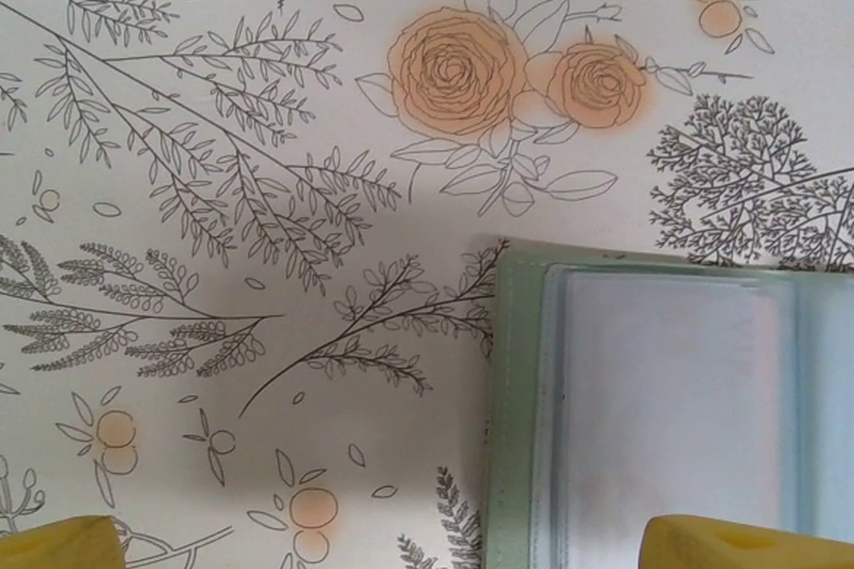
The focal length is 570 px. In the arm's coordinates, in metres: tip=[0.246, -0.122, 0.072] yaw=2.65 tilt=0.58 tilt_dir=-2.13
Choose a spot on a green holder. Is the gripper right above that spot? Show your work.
Green holder: pixel (664, 447)
Spot straight below the gripper: (391, 485)
Offset right in the image ≈ 0.070 m
Offset up in the image ≈ 0.010 m
Image right, in the arm's axes = (cos(yaw), sin(yaw)) = (cos(2.65), sin(2.65)) = (-0.882, 0.472)
Image up, in the arm's axes = (-sin(yaw), cos(yaw)) = (-0.472, -0.882)
Move = offset right × image right + offset up × image up = 0.070 × (-0.882, 0.472) + 0.010 × (-0.472, -0.882) = (-0.066, 0.024) m
Target = tip + move = (0.246, -0.122) + (-0.066, 0.024) = (0.180, -0.098) m
Length of the move = √((-0.066)² + 0.024²) = 0.070 m
Lined up (within 0.02 m)? 0.070 ≥ 0.02, so no
